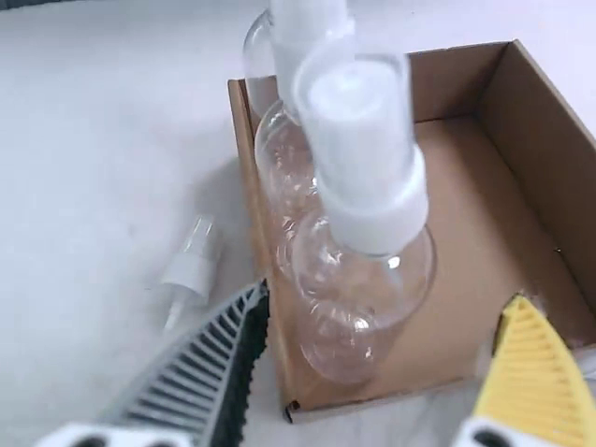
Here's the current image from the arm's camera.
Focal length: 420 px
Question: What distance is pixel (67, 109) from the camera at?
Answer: approximately 291 millimeters

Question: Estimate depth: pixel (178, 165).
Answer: approximately 258 millimeters

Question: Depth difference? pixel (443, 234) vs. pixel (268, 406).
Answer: approximately 46 millimeters

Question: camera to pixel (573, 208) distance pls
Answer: approximately 208 millimeters

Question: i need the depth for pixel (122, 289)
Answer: approximately 213 millimeters

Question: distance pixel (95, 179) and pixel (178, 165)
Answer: approximately 49 millimeters

